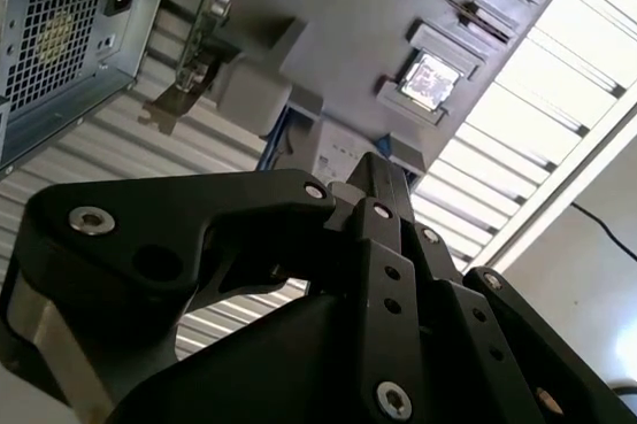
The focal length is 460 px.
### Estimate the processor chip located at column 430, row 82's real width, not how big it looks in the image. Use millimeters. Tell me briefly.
35 mm

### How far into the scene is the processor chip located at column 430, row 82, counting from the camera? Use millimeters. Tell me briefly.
Approximately 337 mm.

